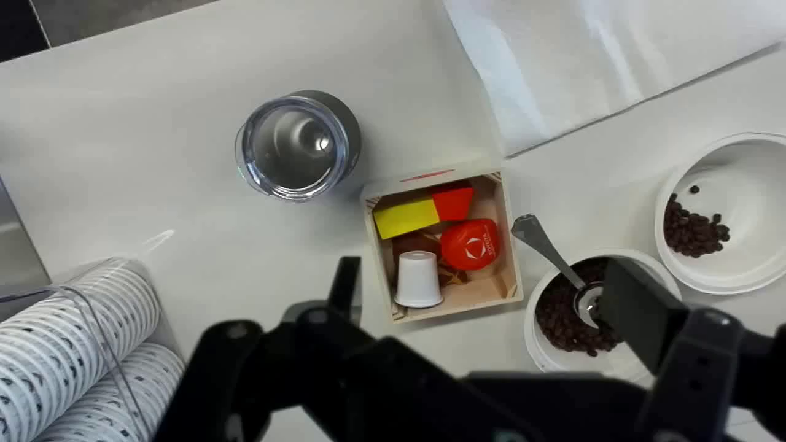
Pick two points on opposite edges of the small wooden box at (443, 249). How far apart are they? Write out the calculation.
Real size ≈ 13.9 cm
Edges: (429, 171), (455, 312)
Size in the image = √((455 − 429)² + (312 − 171)²) = 143 px
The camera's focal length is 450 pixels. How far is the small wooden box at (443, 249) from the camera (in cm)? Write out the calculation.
Distance = focal length × real size / size in the image = 450 × 13.9 / 143 = 43.7 cm
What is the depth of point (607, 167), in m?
0.452
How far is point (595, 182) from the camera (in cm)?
45.6
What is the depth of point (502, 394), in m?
0.089
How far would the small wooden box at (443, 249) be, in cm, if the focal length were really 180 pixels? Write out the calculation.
Distance = focal length × real size / size in the image = 180 × 13.9 / 143 = 17.5 cm
